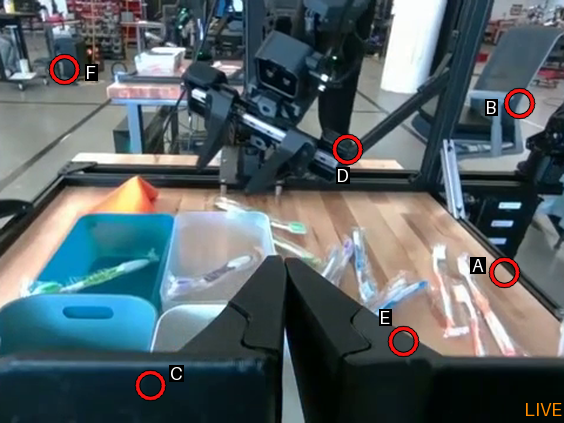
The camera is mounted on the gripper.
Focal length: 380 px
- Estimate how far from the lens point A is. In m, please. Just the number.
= 0.572
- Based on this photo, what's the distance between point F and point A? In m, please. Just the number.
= 5.912
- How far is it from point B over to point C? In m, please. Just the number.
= 2.614
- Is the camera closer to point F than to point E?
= No
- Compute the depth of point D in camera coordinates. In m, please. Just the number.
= 0.373
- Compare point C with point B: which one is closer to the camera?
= point C
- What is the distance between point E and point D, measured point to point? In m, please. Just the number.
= 0.323
